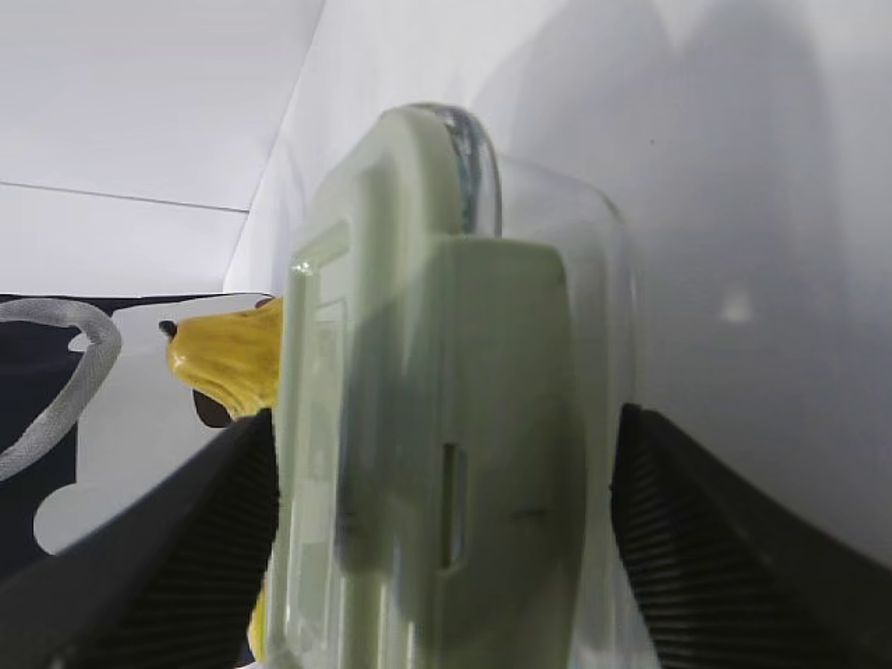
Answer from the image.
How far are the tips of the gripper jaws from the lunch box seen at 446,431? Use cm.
1.4 cm
